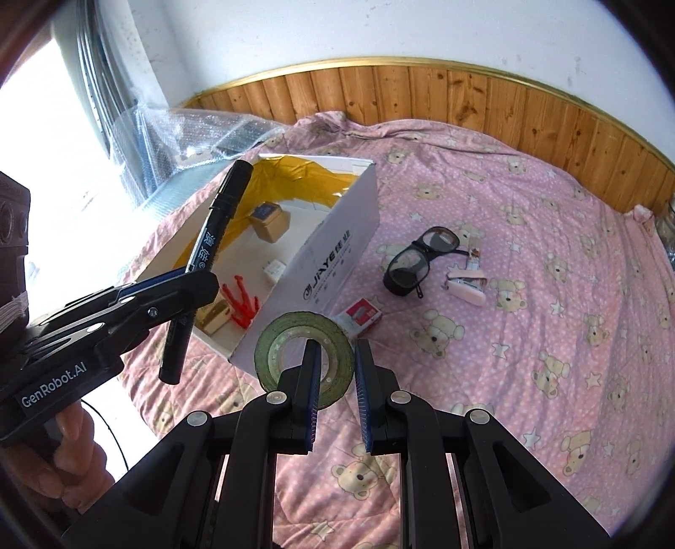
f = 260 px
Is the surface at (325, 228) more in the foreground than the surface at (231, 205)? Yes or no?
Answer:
No.
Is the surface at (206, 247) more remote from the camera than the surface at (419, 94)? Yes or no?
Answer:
No.
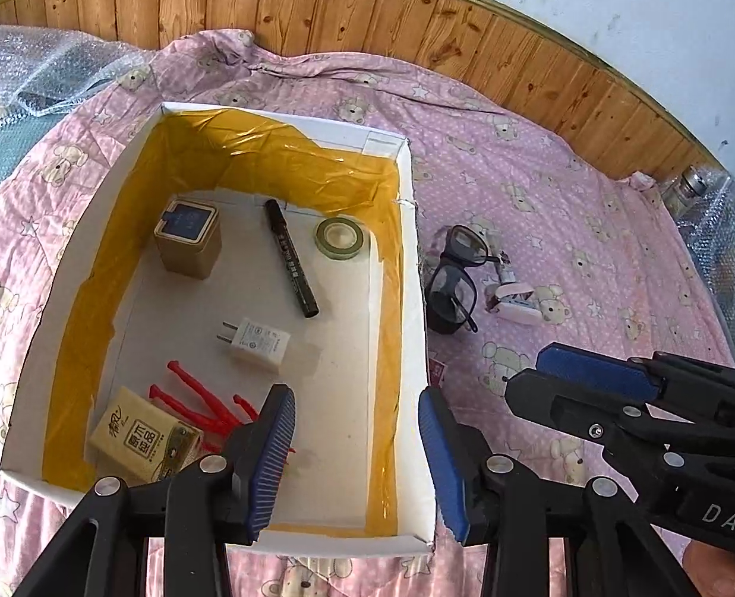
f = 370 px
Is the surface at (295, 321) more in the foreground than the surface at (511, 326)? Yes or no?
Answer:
Yes.
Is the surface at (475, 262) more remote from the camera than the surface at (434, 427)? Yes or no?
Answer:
Yes.
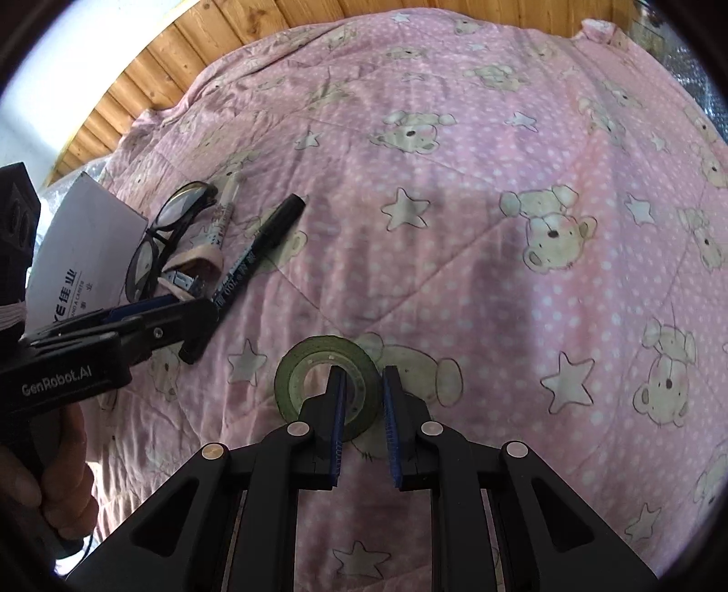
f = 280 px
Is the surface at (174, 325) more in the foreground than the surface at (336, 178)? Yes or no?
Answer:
Yes.
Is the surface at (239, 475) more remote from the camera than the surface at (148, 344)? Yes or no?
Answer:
No.
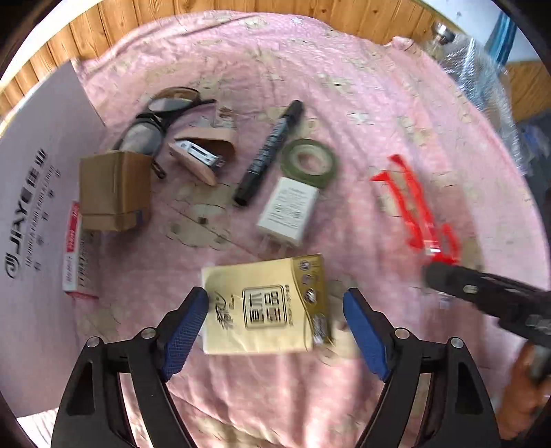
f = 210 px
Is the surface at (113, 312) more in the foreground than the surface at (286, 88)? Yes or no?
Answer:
Yes.
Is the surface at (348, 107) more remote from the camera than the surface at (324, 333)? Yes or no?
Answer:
Yes.
